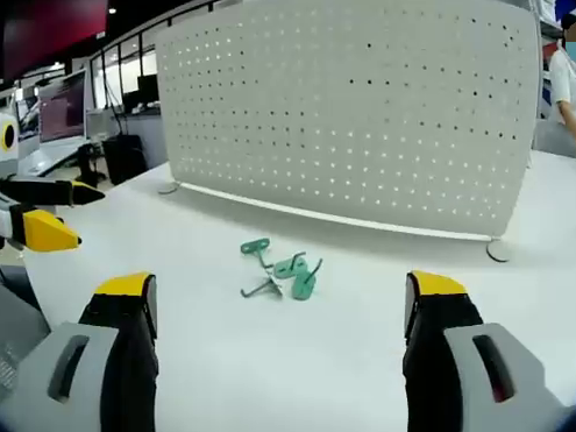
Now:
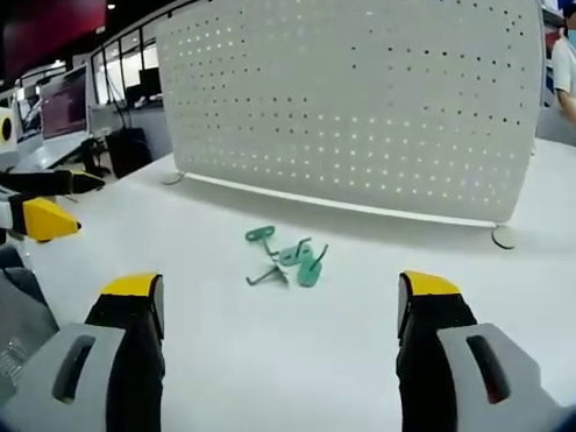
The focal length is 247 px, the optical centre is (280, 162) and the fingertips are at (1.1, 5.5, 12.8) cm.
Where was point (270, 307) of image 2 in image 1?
[265, 319]
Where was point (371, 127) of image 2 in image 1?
[367, 142]
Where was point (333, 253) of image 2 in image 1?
[327, 267]
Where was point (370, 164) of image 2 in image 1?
[366, 179]
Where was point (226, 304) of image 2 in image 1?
[220, 314]
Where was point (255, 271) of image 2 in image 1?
[249, 284]
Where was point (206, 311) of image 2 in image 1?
[201, 321]
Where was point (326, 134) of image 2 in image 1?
[322, 148]
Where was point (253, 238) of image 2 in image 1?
[248, 250]
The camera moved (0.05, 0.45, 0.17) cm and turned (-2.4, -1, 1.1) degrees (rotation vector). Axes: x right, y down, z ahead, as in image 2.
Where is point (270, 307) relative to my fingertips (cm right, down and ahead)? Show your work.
Match in image 1: (265, 319)
Lens distortion: too large to triangulate
Estimated depth ≈ 23.3 cm
Right of the camera ≈ -1.1 cm
Down from the camera ≈ 15.7 cm
Offset = (right, down, depth) - fingertips = (-1.1, 15.7, 23.3) - (1.1, 5.5, 12.8) = (-2.2, 10.2, 10.5) cm
Is that point where the fingertips would close? no
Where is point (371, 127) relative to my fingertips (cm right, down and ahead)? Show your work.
Match in image 1: (367, 142)
Lens distortion: small
Corrected for the turn = (367, 142) rotated by (2.4, 1, -1.1) degrees = (372, 130)
Parallax in y = 130 - 127 = 3 px, too small to triangulate
Estimated depth ≈ 33.6 cm
Right of the camera ≈ 13.1 cm
Down from the camera ≈ -5.0 cm
Offset = (right, down, depth) - fingertips = (13.1, -5.0, 33.6) - (1.1, 5.5, 12.8) = (12.0, -10.5, 20.8) cm
Is that point where the fingertips would close? no
